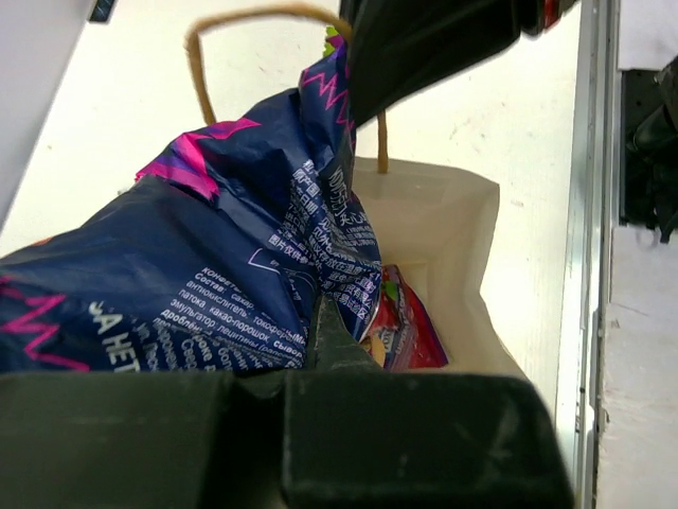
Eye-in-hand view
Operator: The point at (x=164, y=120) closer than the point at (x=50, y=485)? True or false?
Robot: false
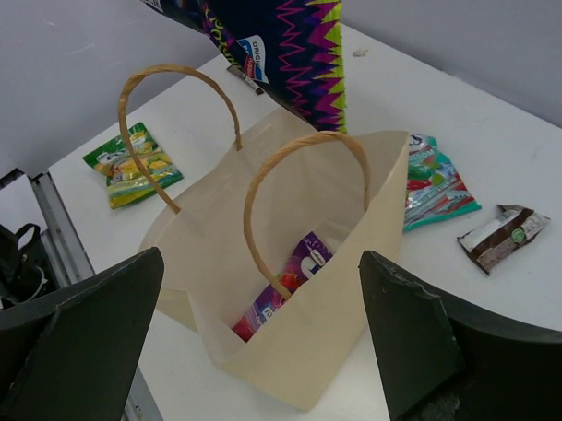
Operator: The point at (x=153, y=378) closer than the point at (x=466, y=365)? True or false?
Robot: false
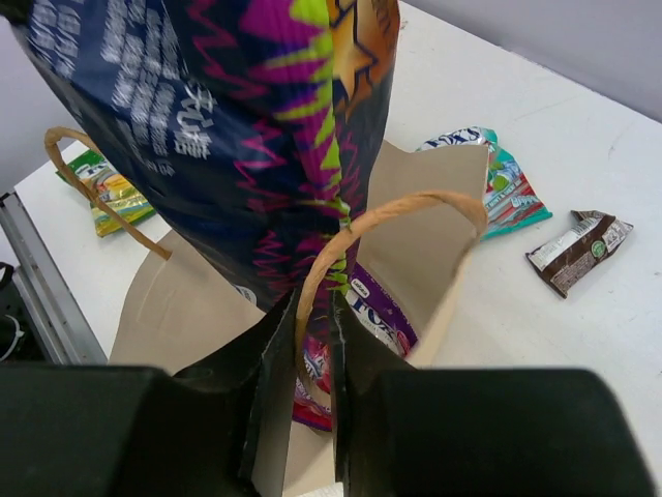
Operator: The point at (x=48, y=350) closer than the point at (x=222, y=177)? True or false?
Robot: false
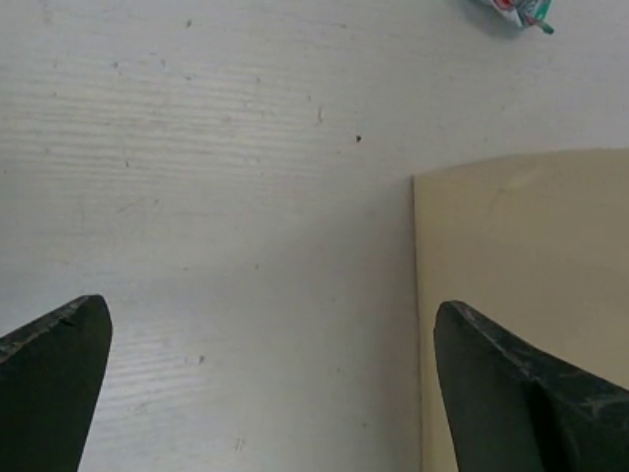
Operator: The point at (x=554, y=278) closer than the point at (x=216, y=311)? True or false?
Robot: true
